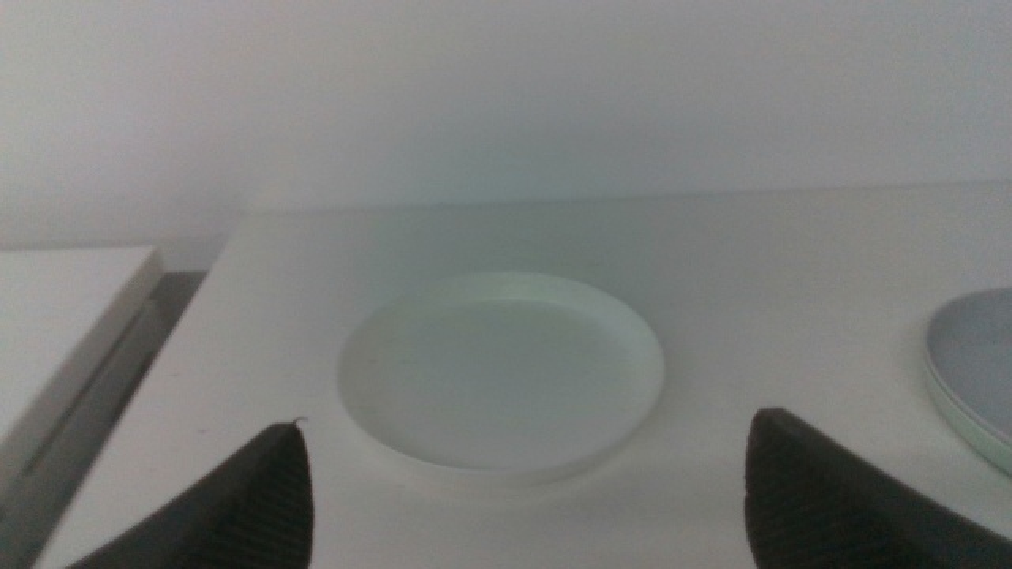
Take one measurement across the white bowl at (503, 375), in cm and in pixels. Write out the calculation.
Physical size ≈ 18.9 cm
Edges: (340, 361), (662, 382)
Size in the image = √((662 − 340)² + (382 − 361)²) = 323 px
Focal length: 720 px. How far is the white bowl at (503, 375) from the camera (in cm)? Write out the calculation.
Depth = focal length × physical size ÷ size in the image = 720 × 18.9 ÷ 323 = 42.1 cm
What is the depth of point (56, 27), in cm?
55.1
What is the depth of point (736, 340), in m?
0.453
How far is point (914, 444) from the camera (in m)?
0.367
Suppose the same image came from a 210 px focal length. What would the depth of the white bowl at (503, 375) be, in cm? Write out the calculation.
Depth = focal length × physical size ÷ size in the image = 210 × 18.9 ÷ 323 = 12.3 cm
